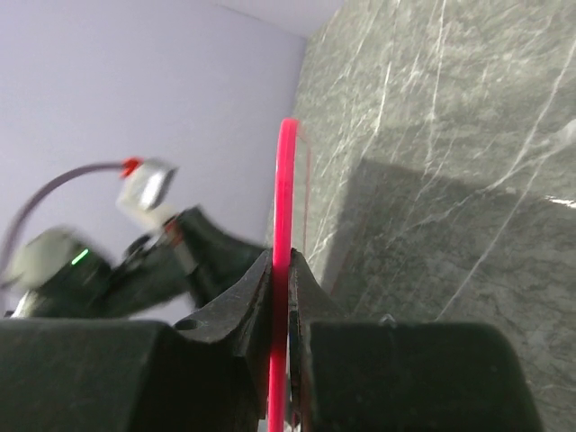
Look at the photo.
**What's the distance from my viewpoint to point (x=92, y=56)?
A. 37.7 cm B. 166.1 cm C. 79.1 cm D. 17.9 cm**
C

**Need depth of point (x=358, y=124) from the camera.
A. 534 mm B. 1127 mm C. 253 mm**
A

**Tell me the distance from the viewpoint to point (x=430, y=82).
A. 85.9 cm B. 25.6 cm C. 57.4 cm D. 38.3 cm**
D

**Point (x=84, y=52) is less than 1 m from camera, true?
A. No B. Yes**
B

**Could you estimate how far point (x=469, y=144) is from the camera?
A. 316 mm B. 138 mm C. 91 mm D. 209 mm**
A

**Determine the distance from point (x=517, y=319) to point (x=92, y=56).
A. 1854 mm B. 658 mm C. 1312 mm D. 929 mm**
D

